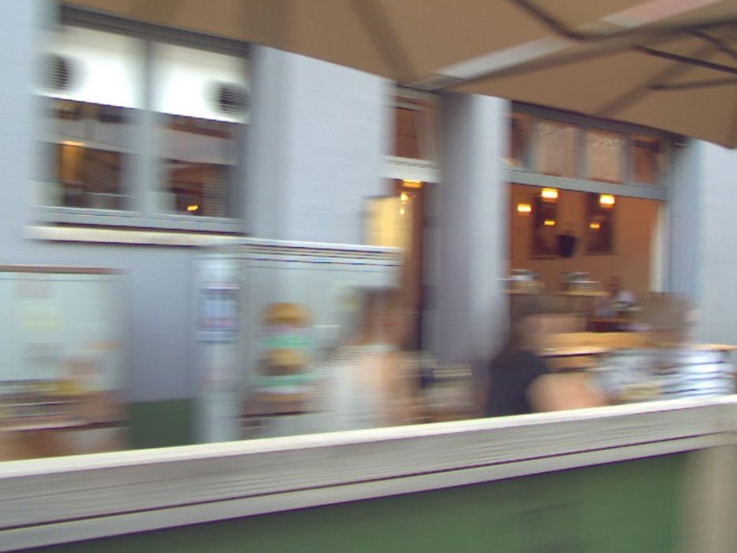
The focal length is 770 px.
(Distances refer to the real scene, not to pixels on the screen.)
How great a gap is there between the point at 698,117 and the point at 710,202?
360 centimetres

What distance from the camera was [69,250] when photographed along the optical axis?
513 cm

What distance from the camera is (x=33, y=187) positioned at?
16.9 feet

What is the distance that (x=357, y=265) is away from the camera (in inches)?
233

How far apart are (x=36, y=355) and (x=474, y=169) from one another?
14.4 feet

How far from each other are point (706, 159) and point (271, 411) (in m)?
6.66

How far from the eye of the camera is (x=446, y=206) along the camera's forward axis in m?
7.69

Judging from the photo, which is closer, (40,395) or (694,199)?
(40,395)

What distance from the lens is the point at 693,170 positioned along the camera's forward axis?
31.2 ft

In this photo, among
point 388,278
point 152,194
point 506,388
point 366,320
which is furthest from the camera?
point 388,278

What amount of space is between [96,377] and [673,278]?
726 centimetres

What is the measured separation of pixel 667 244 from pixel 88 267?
7241mm

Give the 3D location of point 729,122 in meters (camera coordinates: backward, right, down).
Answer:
(-6.67, 2.91, -1.20)

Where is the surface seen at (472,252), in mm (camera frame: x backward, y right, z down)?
(-7369, 943, -212)

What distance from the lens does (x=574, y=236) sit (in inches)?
471

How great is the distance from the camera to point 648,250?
32.9 ft

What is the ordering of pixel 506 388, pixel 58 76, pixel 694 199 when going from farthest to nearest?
1. pixel 694 199
2. pixel 58 76
3. pixel 506 388

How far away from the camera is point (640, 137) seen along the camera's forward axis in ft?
36.5

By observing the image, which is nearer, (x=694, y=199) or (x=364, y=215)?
(x=364, y=215)

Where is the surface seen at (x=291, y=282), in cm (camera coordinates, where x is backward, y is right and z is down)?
(-557, -57, 4)

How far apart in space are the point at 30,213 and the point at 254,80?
9.32 feet

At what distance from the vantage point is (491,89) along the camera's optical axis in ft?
17.6

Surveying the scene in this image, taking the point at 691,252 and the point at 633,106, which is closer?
the point at 633,106
